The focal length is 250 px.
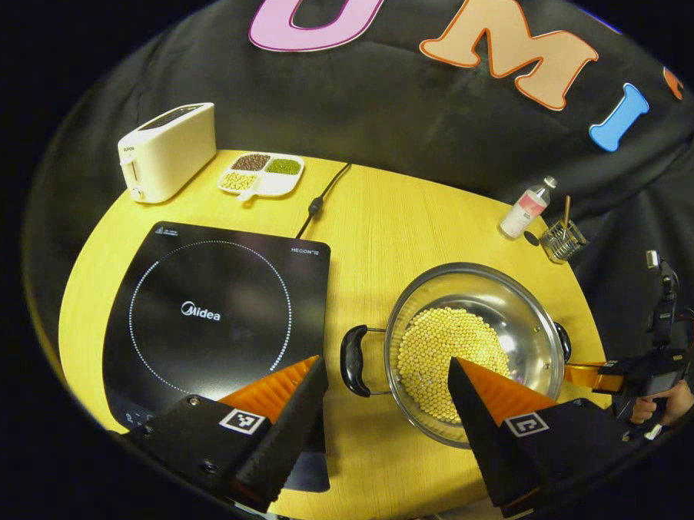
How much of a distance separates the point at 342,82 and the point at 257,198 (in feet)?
0.984

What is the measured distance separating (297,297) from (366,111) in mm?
421

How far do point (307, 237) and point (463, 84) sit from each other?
44.2 cm

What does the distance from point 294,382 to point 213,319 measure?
153 mm

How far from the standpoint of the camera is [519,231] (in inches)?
18.04

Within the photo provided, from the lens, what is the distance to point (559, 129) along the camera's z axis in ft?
1.059

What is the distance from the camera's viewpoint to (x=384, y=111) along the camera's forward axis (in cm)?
40.6

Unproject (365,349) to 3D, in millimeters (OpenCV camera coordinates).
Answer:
(20, 127, 286)

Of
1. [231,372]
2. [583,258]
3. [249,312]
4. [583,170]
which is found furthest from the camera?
[583,258]

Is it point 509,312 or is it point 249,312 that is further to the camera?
point 509,312

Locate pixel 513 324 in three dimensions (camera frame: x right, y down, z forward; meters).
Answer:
(0.222, 0.103, 0.268)

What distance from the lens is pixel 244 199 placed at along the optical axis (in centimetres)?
39.3

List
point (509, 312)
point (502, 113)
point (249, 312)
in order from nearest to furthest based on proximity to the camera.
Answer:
1. point (249, 312)
2. point (509, 312)
3. point (502, 113)

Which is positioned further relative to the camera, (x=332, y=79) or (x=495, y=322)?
(x=332, y=79)

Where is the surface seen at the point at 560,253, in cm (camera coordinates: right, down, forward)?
(52.9, -2.0, 44.3)

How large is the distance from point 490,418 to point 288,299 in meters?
0.227

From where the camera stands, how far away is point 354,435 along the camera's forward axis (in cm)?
21.2

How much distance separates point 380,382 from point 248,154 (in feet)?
1.832

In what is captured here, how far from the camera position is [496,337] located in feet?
0.887

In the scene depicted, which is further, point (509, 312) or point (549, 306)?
point (549, 306)

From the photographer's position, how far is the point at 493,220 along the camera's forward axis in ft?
1.691

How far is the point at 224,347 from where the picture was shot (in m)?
0.206

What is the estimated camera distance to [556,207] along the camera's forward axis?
21.17 inches
